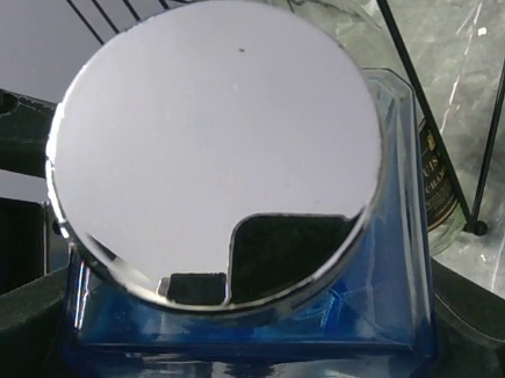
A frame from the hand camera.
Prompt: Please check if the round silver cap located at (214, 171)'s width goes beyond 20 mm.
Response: yes

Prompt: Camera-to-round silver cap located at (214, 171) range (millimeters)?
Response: 73

